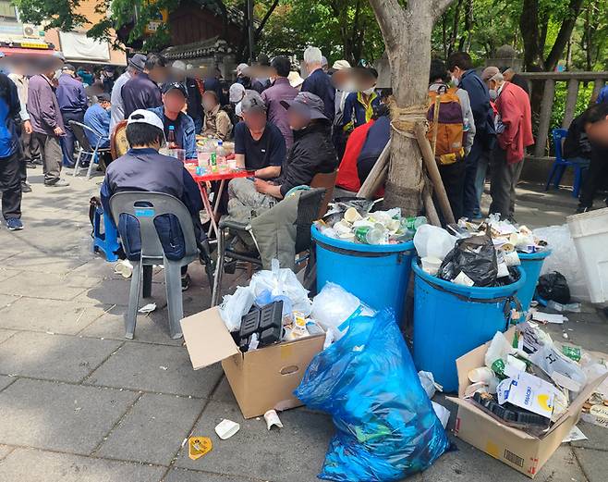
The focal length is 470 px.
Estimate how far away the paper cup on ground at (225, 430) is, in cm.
244.1
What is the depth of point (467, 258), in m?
2.586
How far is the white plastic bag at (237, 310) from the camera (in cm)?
262.7
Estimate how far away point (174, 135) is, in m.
5.105
